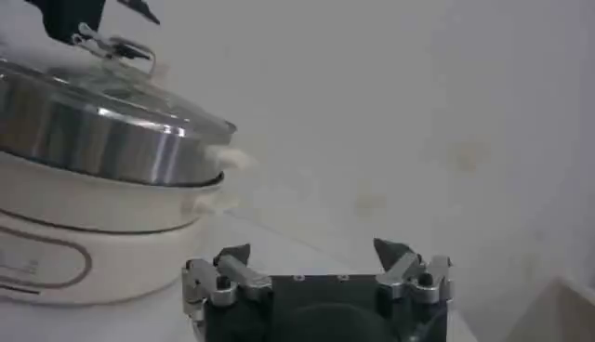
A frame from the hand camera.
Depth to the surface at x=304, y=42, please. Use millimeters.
655 mm from the camera.
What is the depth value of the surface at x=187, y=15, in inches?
The depth is 27.8 in.
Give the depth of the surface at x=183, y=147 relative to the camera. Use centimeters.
Around 32.5 cm.
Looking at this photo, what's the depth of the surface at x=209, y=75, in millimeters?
I'd say 711 mm.
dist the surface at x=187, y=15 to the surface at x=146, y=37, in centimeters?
Roughly 11.5 cm.
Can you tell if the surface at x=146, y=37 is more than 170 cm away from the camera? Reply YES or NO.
NO
